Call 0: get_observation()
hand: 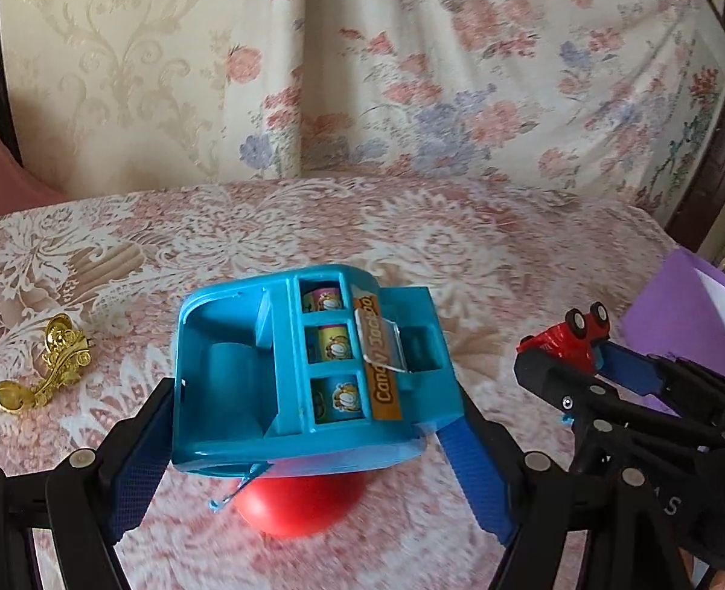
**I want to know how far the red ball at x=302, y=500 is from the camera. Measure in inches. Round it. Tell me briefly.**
About 6 inches from the camera.

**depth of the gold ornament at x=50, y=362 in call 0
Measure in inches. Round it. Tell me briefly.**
Looks like 7 inches.

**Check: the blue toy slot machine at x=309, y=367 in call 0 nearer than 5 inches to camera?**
Yes

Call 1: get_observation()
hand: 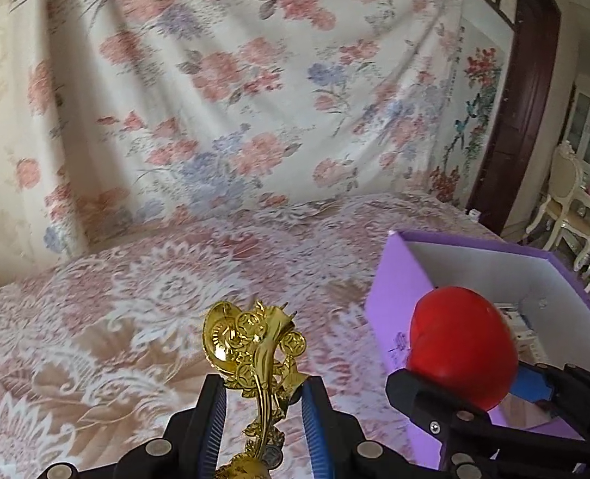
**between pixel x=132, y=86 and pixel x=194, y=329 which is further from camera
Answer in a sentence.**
I'd go with pixel x=132, y=86.

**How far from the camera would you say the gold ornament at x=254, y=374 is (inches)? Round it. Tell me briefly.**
Close to 4 inches.

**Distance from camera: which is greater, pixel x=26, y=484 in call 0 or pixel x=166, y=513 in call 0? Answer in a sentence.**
It's pixel x=166, y=513 in call 0.

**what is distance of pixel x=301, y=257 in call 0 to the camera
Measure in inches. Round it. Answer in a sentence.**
The depth is 13 inches.

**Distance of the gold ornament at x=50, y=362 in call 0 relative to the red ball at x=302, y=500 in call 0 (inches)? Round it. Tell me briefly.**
7 inches or so.

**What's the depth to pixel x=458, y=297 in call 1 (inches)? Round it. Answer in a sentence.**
I'd say 6 inches.

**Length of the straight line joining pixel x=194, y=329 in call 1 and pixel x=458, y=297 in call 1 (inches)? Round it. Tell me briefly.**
Just about 11 inches.

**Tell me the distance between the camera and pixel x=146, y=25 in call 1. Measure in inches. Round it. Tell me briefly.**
Somewhere near 19 inches.

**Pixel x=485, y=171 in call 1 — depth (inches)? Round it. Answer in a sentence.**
That's 67 inches.

